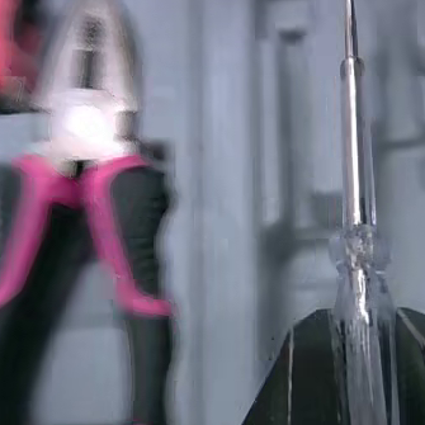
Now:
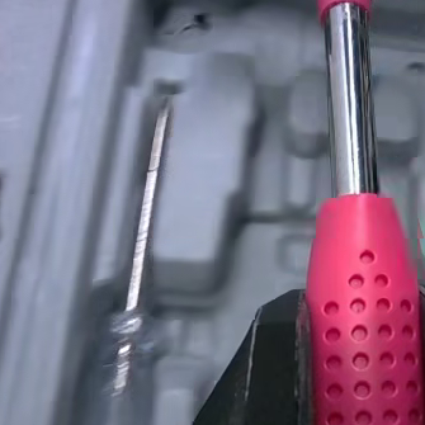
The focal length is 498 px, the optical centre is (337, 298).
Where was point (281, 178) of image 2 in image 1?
[416, 99]
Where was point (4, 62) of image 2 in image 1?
[152, 44]
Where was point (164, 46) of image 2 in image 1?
out of view
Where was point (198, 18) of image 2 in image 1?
out of view
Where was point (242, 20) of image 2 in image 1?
out of view
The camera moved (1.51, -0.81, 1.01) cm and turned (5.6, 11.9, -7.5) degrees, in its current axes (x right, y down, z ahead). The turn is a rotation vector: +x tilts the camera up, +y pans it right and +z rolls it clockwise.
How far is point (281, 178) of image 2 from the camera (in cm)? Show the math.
Same point in image 1: (416, 99)
Lens distortion: small
Without the rotation = (416, 99) rotated by (-5.6, -11.9, 7.5) degrees = (332, 161)
Shift in x = 332 - 281 = 51 px
Pixels from centre = 332 - 337 = -5 px
Depth = (focal length * move right - pixels from centre * move ahead) / shift = (498 * 1.51 - (-5) * 1.01) / 51 = (751.98 - (-5.05)) / 51 = 757.03 / 51 = 14.8 cm
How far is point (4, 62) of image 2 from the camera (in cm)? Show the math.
Same point in image 1: (152, 44)
Lens distortion: too large to triangulate
Estimated depth ~ 14.5 cm
